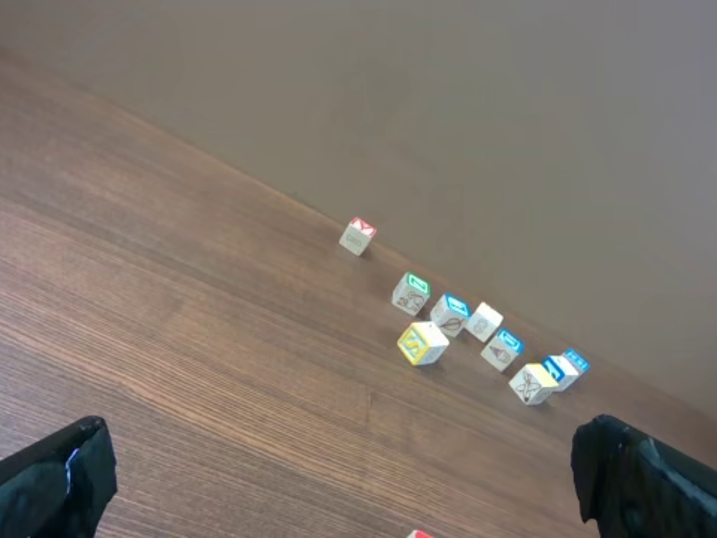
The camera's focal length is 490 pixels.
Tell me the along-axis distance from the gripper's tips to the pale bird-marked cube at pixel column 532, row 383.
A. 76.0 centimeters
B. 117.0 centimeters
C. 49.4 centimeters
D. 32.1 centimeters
D

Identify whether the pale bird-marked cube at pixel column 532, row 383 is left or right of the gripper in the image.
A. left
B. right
B

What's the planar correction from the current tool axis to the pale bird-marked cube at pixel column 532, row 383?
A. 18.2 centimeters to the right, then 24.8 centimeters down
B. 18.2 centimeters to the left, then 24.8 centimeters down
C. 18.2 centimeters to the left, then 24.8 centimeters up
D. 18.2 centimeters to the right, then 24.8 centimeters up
A

